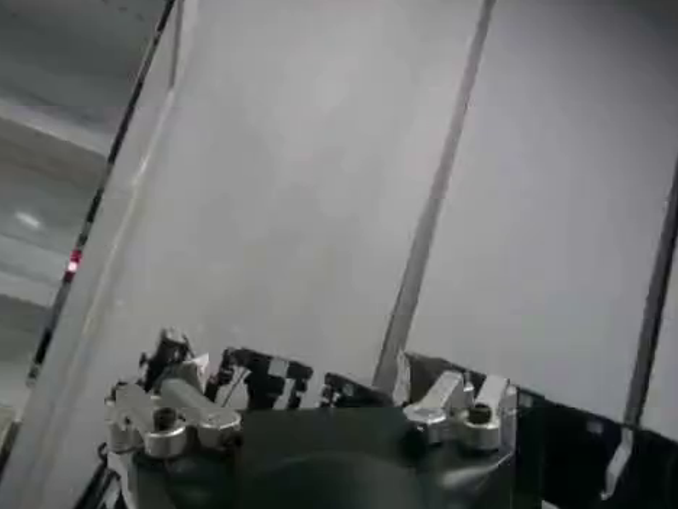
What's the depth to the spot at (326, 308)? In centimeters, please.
178 centimeters.
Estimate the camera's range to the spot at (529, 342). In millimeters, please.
2081 millimeters.
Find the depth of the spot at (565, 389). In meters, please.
2.13 meters.
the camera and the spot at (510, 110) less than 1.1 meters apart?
Nope.
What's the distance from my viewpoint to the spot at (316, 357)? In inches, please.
69 inches.
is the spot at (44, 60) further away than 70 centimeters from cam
Yep.
